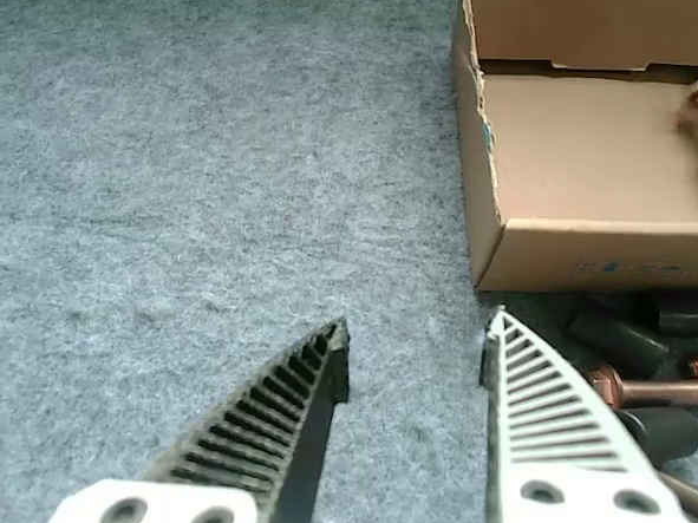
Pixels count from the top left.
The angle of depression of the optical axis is 61°.
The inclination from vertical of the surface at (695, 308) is 84°.
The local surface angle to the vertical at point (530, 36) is 20°.
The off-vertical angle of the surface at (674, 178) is 89°.
